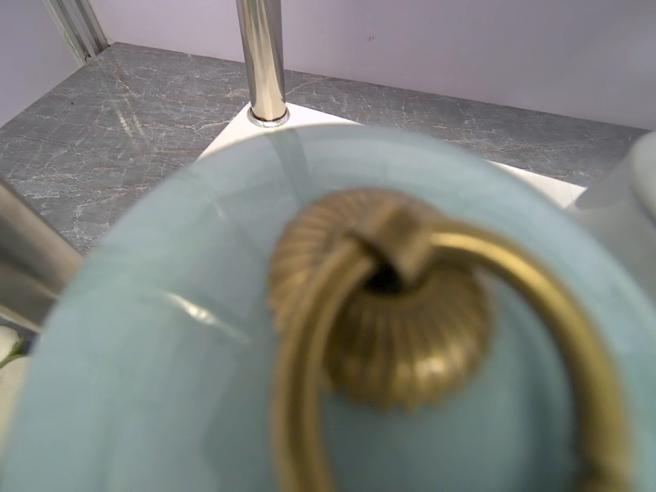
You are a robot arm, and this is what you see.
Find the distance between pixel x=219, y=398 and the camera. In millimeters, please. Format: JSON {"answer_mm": 119}
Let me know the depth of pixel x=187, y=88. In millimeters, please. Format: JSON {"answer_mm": 326}
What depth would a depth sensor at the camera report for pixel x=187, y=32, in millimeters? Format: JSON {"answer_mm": 369}
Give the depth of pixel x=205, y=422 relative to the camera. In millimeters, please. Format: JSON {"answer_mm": 85}
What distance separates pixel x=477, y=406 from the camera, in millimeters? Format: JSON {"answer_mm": 142}
